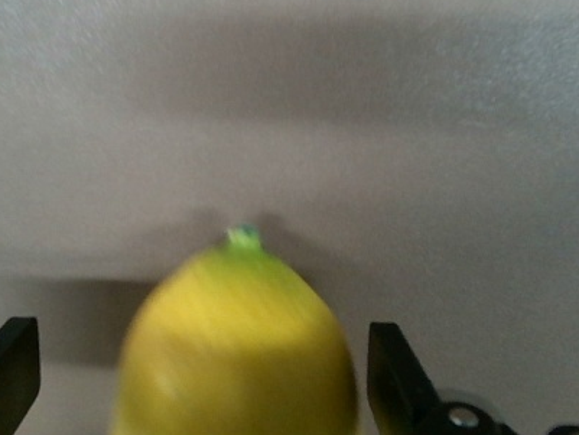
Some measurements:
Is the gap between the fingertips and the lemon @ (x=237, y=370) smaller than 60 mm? yep
